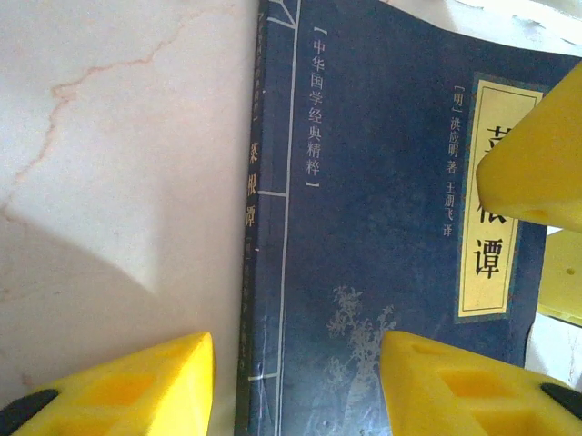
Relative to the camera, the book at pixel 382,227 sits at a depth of 0.113 meters.
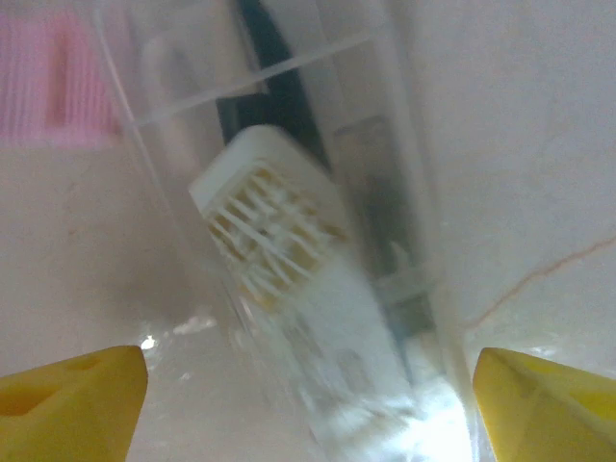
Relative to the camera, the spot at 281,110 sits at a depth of 0.072 meters.
